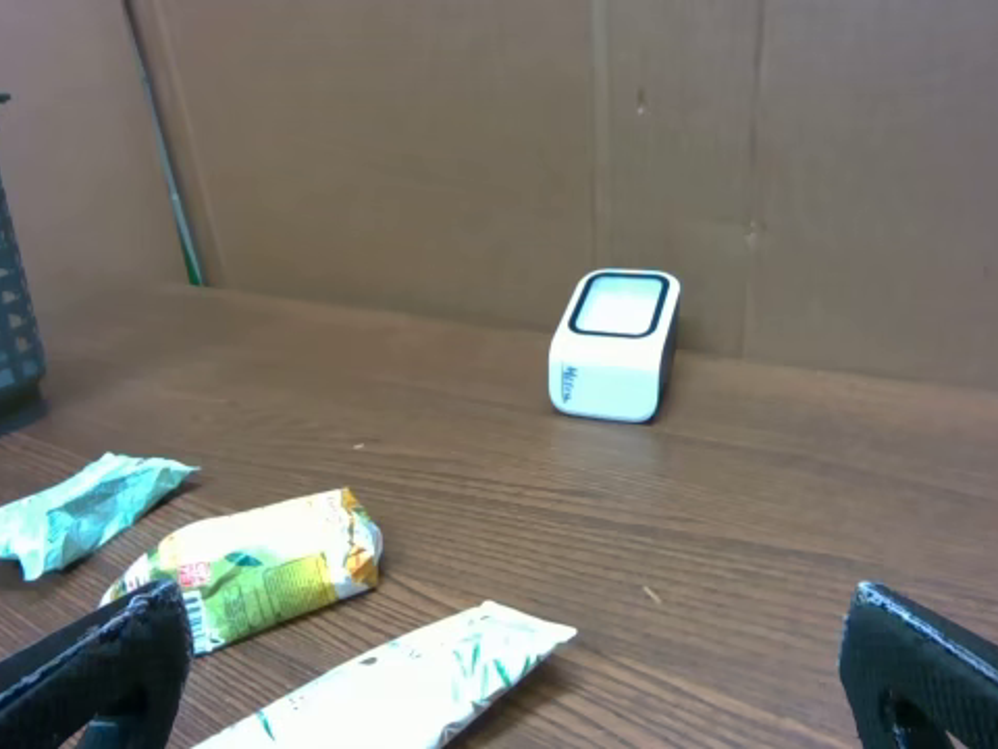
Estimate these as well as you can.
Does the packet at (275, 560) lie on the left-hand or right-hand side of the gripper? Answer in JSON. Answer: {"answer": "left"}
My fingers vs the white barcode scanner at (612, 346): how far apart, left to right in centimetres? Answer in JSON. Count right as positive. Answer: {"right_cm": 7.5}
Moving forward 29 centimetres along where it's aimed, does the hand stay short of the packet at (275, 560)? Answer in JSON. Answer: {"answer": false}
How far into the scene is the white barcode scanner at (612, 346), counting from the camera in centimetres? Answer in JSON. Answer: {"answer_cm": 52.2}
